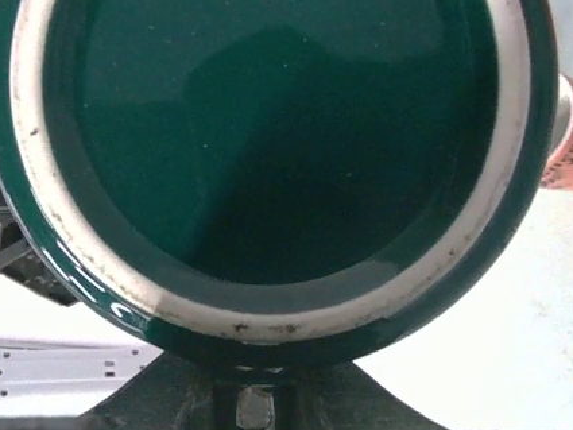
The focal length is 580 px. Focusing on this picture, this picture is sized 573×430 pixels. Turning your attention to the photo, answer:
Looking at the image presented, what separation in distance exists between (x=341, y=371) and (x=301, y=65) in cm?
5.0

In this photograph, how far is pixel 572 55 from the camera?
1.430ft

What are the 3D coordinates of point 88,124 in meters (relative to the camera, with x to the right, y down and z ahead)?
(-0.031, -0.014, 0.091)

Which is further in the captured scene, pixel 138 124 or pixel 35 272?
pixel 35 272

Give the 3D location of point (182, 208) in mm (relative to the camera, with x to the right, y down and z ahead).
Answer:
(-17, -1, 95)

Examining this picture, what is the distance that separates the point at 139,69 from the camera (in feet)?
0.30

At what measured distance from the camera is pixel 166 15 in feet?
0.30

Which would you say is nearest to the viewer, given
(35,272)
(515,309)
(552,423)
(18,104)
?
(18,104)

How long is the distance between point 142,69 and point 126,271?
0.03 metres

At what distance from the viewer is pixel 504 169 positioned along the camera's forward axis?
87 millimetres

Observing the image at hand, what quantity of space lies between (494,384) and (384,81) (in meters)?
0.40

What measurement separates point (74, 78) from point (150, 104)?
1.2 centimetres

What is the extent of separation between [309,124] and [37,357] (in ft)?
1.53

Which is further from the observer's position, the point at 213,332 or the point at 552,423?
the point at 552,423

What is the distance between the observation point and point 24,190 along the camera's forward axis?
0.08 metres

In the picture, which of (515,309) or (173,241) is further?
(515,309)

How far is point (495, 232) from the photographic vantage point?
88 millimetres

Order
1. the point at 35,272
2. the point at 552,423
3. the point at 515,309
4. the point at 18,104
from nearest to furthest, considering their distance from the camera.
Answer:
the point at 18,104
the point at 35,272
the point at 552,423
the point at 515,309

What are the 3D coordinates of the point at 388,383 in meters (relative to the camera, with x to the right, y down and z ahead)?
(0.092, 0.152, 0.523)

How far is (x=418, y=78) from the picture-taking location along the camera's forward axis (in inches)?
3.76

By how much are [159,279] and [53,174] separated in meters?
0.02

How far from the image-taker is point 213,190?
9.5 centimetres

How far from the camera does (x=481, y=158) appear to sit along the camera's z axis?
0.291 ft
